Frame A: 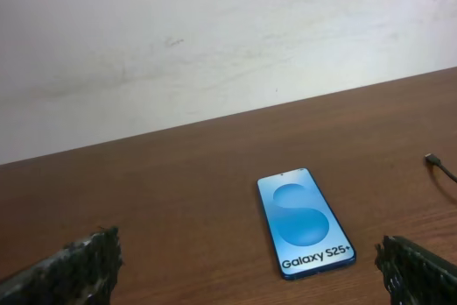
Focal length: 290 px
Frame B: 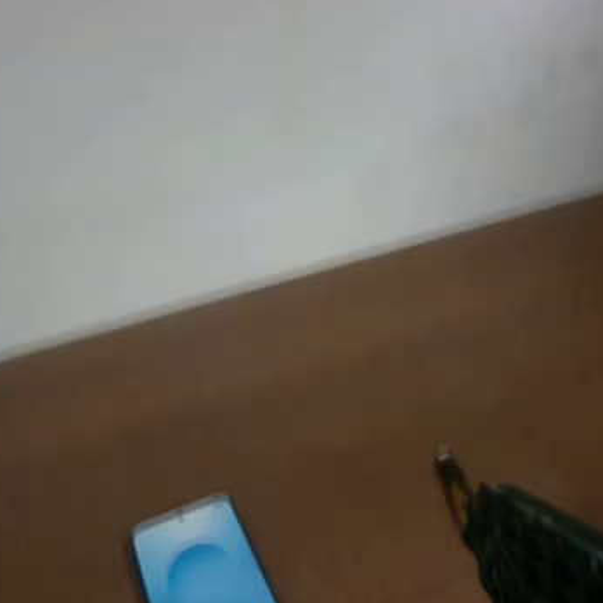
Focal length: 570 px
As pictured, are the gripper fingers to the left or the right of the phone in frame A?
left

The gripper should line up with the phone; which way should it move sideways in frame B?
left

